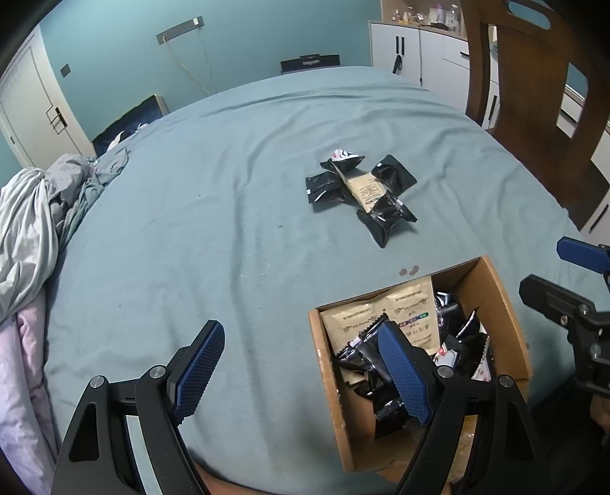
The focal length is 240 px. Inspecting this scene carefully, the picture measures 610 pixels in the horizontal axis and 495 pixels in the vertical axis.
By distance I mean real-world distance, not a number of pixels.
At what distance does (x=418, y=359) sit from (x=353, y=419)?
0.506 feet

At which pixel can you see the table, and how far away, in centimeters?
(190,228), 32.8 centimeters

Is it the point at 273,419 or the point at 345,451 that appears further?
the point at 273,419

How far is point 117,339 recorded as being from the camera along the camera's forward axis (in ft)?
0.80

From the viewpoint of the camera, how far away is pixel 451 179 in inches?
12.47

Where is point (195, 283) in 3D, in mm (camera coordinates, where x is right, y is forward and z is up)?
(-137, 277, -30)

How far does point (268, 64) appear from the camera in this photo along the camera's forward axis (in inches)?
49.31

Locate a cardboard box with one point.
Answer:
(507, 301)

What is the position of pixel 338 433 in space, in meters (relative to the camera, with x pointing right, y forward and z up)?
(0.024, 0.125, -0.117)

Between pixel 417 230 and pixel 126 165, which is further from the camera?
pixel 126 165

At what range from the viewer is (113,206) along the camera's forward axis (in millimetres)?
416

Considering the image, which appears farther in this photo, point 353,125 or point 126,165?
point 126,165

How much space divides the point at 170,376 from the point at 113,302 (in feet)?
1.07

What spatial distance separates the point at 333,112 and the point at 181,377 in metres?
0.57

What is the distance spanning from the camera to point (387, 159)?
0.32 m

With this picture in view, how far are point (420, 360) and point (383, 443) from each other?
5.71 inches

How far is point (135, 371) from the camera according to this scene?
21.6 centimetres

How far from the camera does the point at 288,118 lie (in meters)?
0.47

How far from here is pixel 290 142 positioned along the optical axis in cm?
41.5

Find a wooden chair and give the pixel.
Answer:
(534,95)
